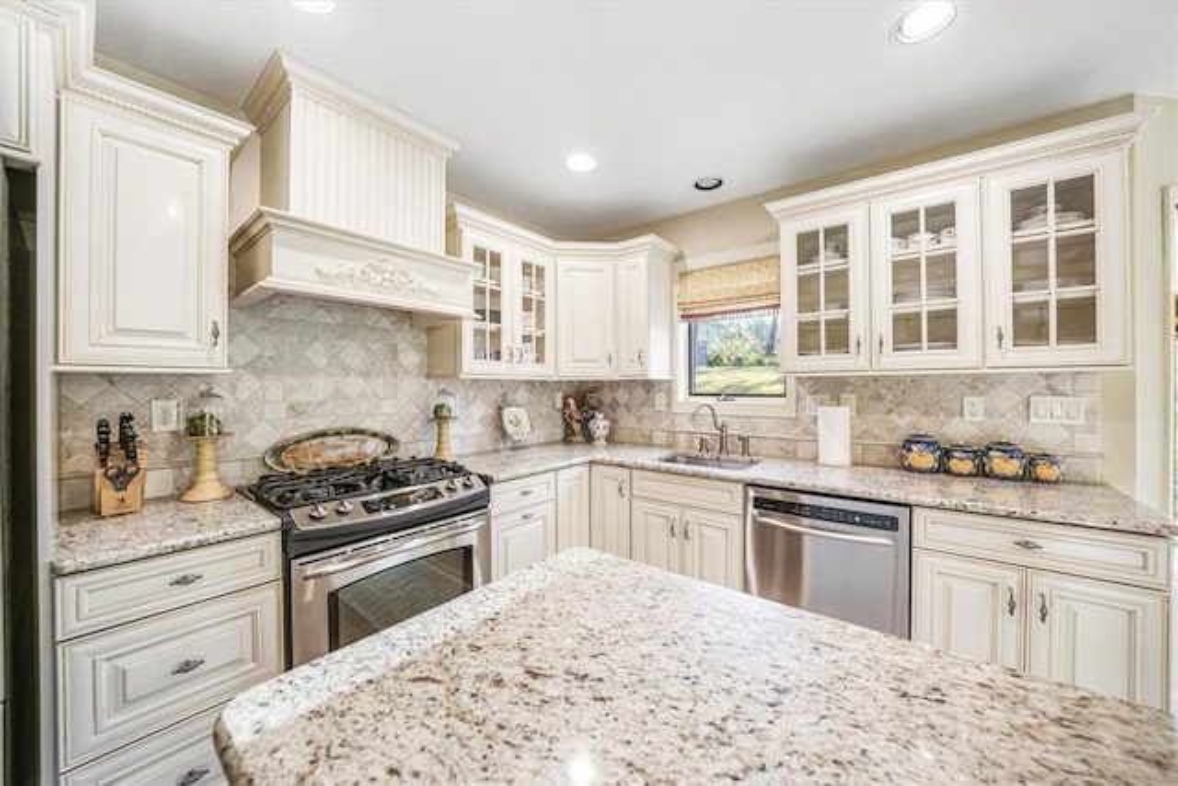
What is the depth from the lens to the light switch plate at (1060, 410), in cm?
212.8
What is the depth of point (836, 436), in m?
2.54
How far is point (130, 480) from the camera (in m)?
1.62
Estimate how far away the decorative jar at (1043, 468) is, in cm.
206.8
